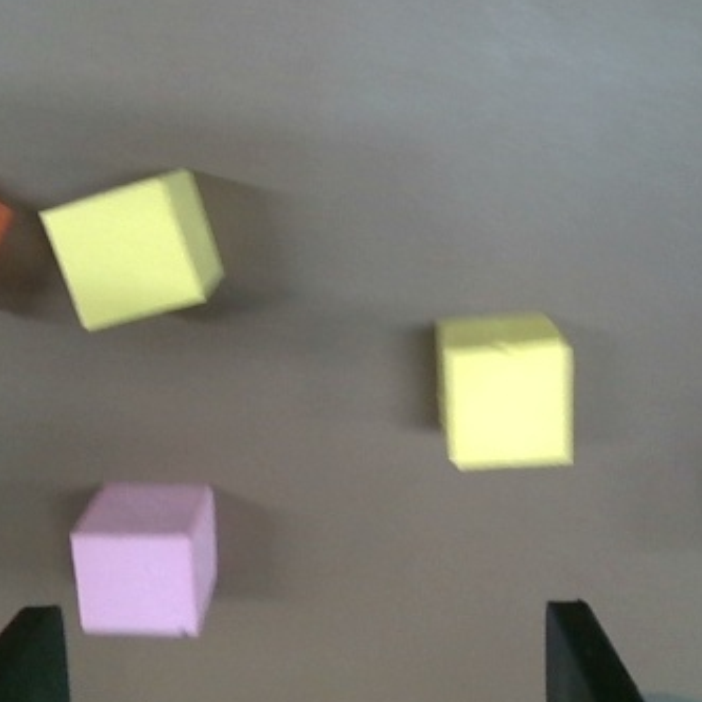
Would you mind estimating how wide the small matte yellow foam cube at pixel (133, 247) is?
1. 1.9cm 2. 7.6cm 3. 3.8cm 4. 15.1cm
2
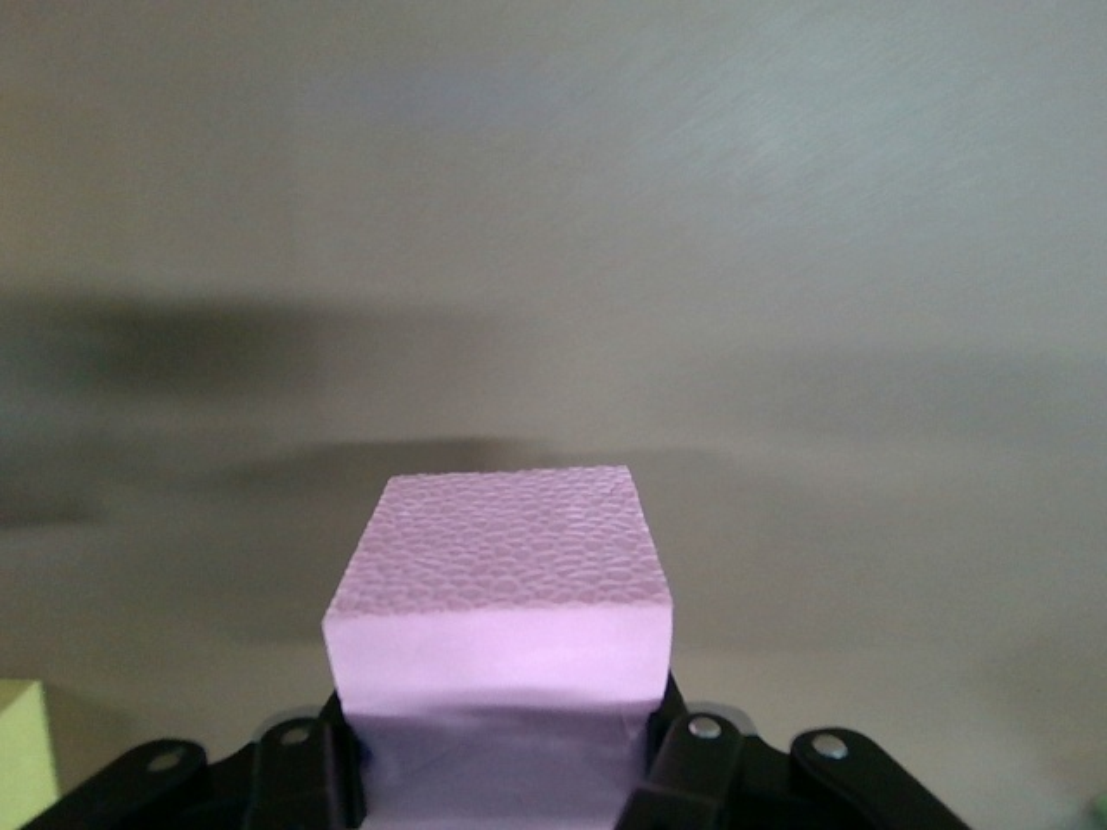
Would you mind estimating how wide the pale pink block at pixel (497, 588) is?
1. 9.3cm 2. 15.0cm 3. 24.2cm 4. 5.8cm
4
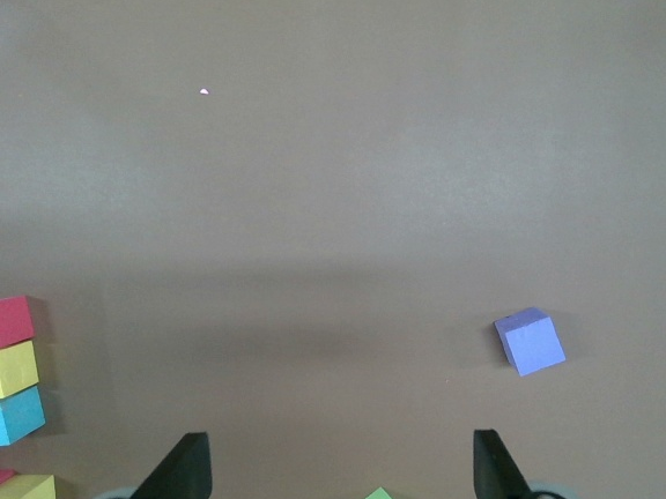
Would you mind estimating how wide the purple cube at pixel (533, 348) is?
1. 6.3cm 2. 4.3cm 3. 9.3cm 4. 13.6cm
1
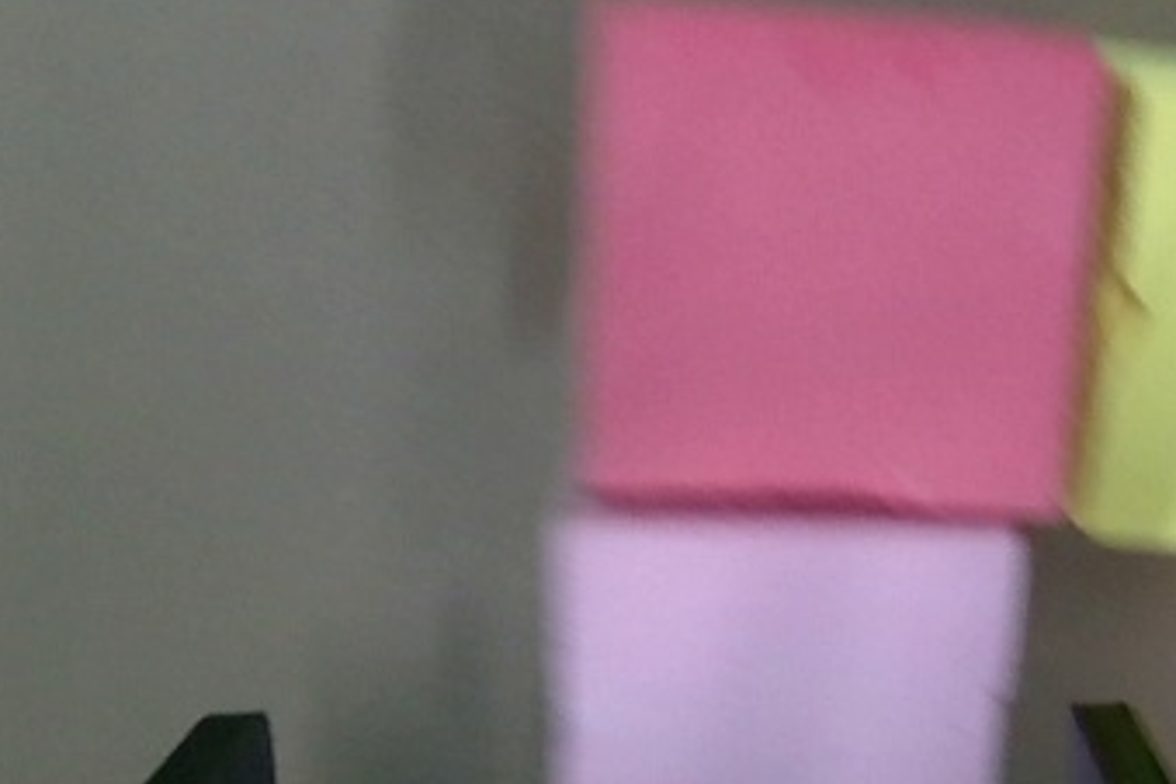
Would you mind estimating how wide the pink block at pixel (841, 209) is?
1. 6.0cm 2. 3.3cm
1
